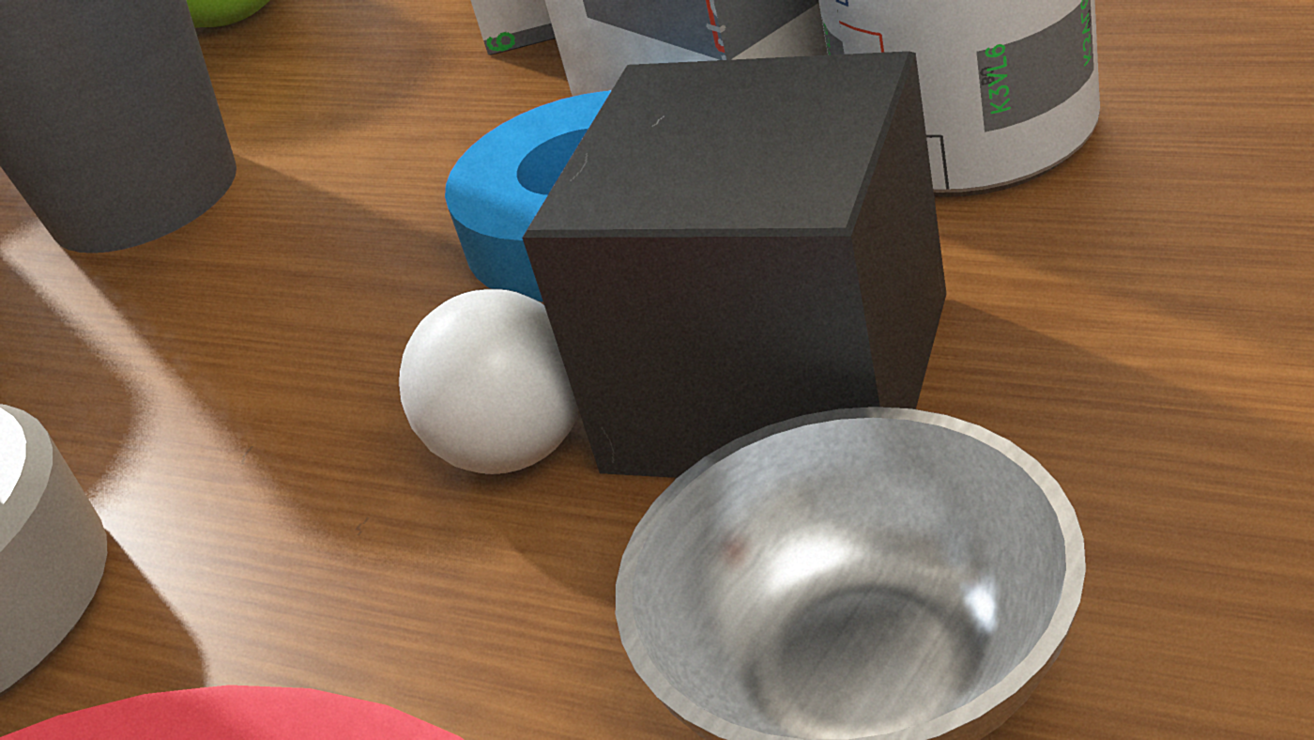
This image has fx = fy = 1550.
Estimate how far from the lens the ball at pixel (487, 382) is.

31.6 cm.

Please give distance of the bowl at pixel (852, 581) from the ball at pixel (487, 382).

8.4 cm.

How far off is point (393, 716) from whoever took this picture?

27.2 cm.

